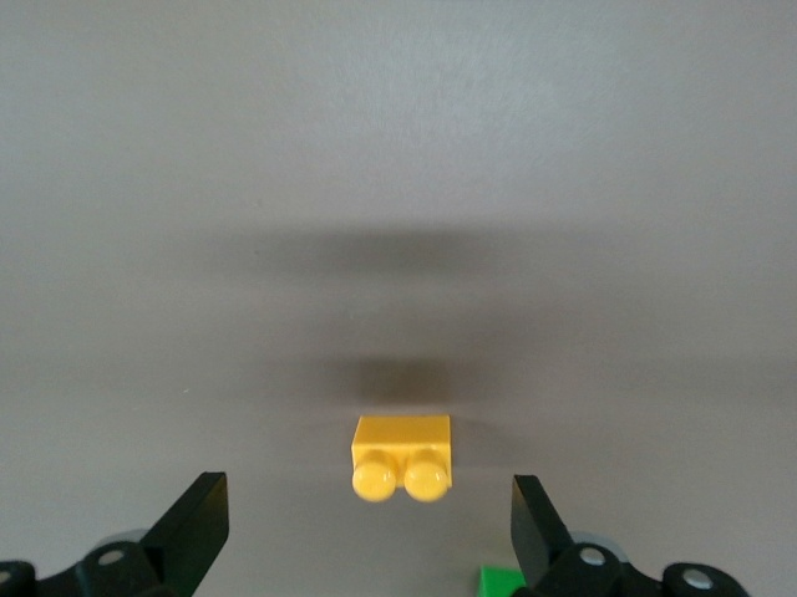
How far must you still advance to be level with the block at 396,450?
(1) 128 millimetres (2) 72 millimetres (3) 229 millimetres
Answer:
1
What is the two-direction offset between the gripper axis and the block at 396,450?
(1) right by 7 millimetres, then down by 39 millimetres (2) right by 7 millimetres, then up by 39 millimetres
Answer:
1
